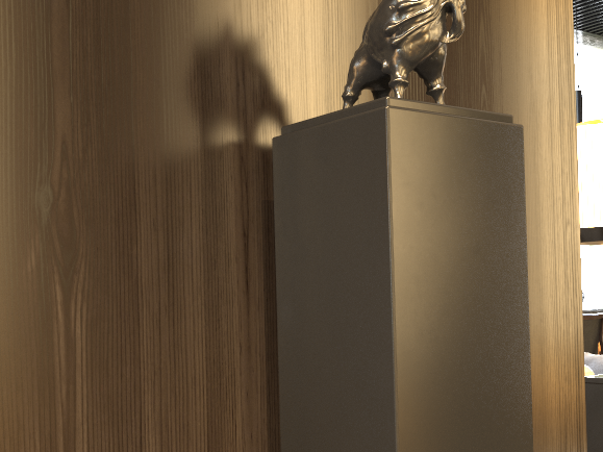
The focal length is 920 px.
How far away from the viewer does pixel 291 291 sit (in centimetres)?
122

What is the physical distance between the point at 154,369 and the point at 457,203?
442mm

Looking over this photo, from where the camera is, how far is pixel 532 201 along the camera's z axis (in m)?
1.66

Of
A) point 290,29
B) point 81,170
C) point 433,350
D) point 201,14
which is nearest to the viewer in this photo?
point 433,350

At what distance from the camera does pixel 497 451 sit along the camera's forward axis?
1.14 meters

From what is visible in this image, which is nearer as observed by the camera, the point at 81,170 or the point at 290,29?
the point at 81,170

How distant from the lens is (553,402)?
1.65 m

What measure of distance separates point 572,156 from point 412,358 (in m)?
0.82

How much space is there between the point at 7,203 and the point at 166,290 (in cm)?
23

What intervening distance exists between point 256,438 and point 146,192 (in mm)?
373

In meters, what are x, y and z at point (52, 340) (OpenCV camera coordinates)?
(-0.30, 0.14, 1.12)

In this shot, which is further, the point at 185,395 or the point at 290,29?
the point at 290,29

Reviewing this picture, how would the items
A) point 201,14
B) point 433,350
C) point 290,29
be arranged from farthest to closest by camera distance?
point 290,29 > point 201,14 > point 433,350

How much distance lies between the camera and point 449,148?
44.5 inches

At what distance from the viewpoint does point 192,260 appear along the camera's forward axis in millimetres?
1240

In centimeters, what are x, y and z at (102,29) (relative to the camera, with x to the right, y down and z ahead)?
(-25, -25, 119)

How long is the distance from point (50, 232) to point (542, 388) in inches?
37.0

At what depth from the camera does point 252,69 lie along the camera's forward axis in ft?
4.34

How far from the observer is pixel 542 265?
166 centimetres

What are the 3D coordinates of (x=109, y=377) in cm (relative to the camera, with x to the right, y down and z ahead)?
(-24, 19, 116)

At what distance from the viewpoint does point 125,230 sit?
46.7 inches

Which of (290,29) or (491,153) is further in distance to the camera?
(290,29)

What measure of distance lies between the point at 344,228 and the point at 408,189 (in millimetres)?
100
